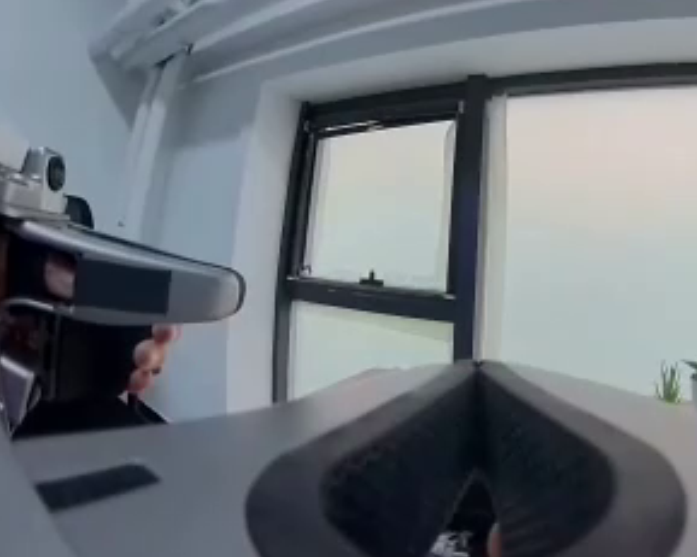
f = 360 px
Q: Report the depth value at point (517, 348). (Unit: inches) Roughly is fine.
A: 49
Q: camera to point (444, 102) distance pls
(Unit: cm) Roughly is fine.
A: 133
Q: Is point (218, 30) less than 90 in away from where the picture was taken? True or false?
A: True
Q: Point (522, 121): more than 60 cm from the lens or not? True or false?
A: True
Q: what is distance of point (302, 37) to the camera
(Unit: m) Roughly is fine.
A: 1.45
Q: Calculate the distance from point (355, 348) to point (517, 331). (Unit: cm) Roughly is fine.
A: 70
